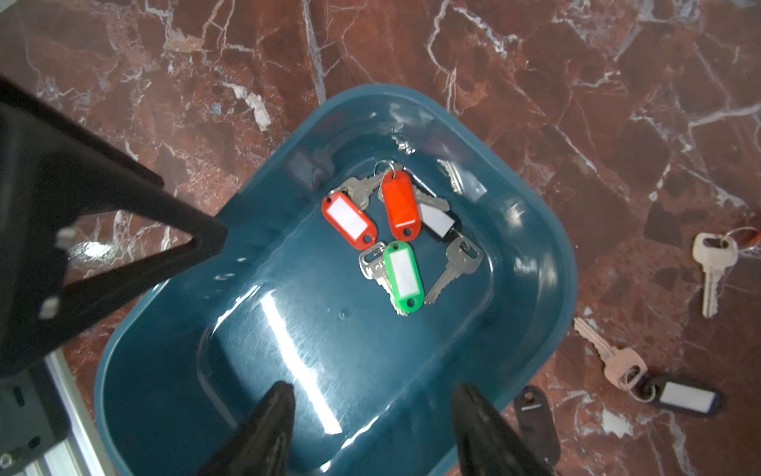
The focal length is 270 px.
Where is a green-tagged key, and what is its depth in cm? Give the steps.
Position in the image: (397, 255)
Edges: (389, 280), (418, 272)
Span in pixels = √((418 − 389)² + (280 − 272)²) = 30 px
Real span ≈ 2.2 cm
Depth = focal length × real span ÷ span in pixels = 270 × 2.2 ÷ 30 = 19.8 cm
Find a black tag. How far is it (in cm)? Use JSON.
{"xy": [683, 395], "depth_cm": 17.2}
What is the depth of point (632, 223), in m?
0.188
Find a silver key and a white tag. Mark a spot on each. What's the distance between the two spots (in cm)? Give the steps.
Silver key: at (461, 263), depth ≈ 19.1 cm
White tag: at (345, 215), depth ≈ 19.8 cm
Difference across the image ≈ 9.0 cm
Depth difference = 19.8 − 19.1 = 0.7 cm
Total distance = √(difference across the image² + depth difference²) = √(9.0² + 0.7²) = 9.0 cm
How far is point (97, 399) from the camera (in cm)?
14.1
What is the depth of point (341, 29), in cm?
21.7
